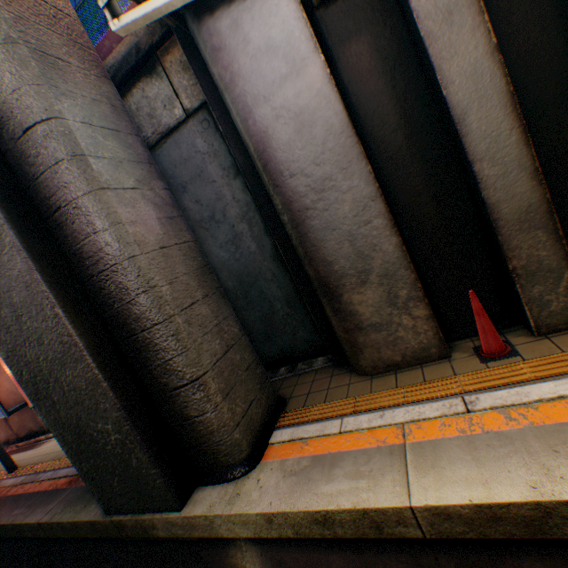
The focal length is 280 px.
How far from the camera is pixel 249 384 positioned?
4059 millimetres

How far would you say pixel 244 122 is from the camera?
3.71m

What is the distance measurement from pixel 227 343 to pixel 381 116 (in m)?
3.54

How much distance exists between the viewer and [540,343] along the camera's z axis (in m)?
3.21

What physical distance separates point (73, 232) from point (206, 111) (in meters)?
2.92

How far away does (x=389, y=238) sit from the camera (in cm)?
353

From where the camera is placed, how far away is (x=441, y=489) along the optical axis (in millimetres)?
2262

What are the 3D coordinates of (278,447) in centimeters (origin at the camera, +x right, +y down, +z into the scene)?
(-7, 210, 363)

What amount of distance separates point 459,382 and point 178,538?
155 inches

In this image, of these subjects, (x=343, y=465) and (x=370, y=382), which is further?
(x=370, y=382)

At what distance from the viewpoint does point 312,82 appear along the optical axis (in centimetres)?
330

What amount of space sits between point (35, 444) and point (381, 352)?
11.7m

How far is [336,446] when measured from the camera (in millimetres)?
3189

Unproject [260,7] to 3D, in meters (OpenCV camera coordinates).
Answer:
(-0.27, -3.16, 3.25)

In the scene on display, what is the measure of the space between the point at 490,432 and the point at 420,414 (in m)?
0.65

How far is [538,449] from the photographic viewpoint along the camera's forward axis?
2207 millimetres

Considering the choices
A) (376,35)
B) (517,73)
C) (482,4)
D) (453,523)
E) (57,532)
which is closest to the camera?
(453,523)

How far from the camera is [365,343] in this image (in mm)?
4027

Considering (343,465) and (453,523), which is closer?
(453,523)

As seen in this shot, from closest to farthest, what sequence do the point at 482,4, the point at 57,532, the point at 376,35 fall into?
the point at 482,4 → the point at 376,35 → the point at 57,532

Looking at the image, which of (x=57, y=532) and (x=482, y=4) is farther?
(x=57, y=532)

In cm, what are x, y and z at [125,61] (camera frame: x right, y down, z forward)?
(-258, -362, 463)

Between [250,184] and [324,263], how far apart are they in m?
1.74
